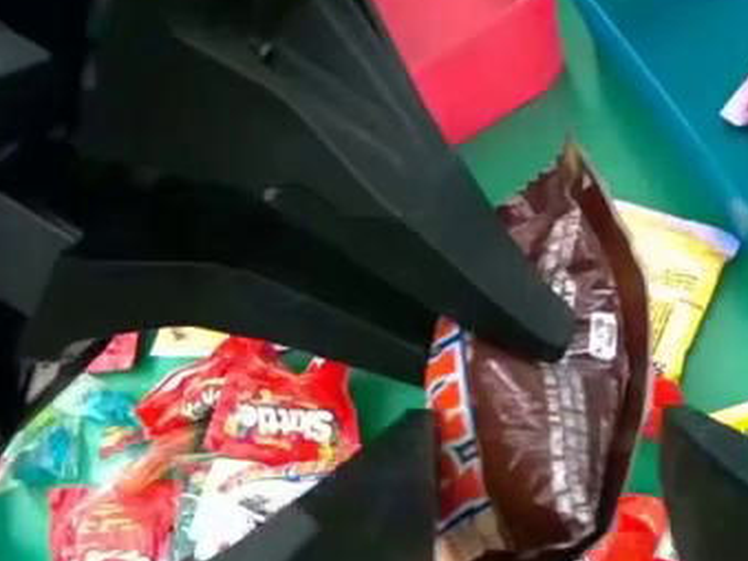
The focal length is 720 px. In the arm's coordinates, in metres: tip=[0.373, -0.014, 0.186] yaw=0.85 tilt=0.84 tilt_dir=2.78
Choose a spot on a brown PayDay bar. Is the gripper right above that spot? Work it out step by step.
Brown PayDay bar: pixel (537, 418)
Where the gripper would land: (542, 451)
Offset right in the picture ≈ 0.002 m
Offset up in the picture ≈ 0.003 m
Picture right, in the arm's axes = (cos(yaw), sin(yaw)) = (cos(0.85), sin(0.85)) = (0.660, 0.751)
Picture up, in the arm's axes = (-sin(yaw), cos(yaw)) = (-0.751, 0.660)
Move = offset right × picture right + offset up × picture up = 0.002 × (0.660, 0.751) + 0.003 × (-0.751, 0.660) = (-0.001, 0.003) m
Target = tip + move = (0.373, -0.014) + (-0.001, 0.003) = (0.372, -0.011) m
Length of the move = √((-0.001)² + 0.003²) = 0.003 m
Lined up (within 0.02 m)? 0.003 < 0.02, so yes
